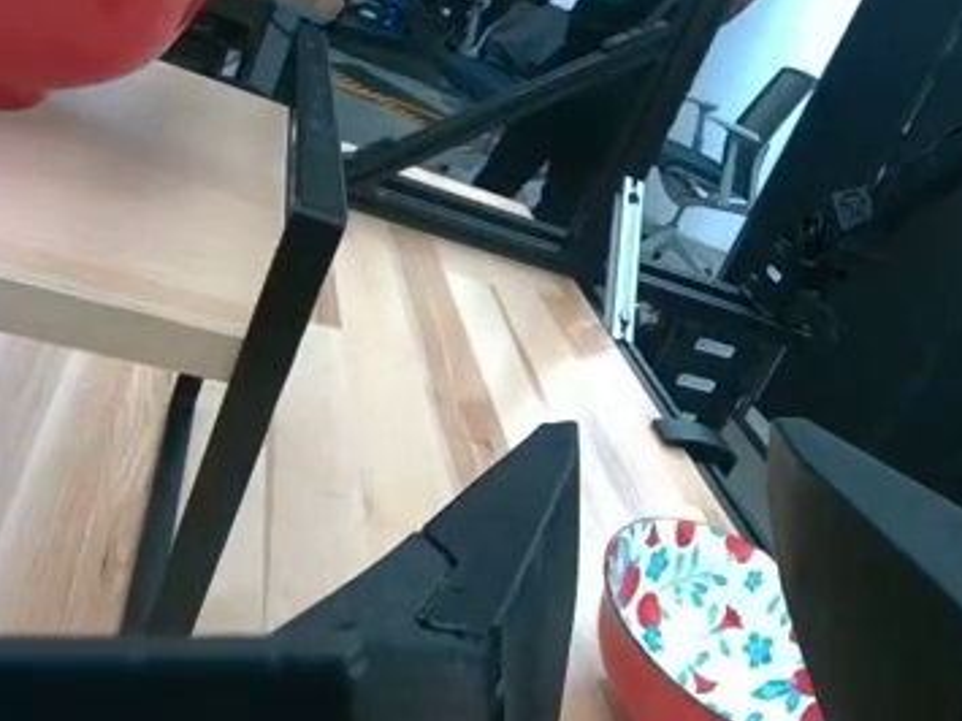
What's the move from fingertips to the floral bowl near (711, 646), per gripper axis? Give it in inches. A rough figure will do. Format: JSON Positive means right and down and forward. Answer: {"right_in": 1, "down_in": 8, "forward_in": 8}
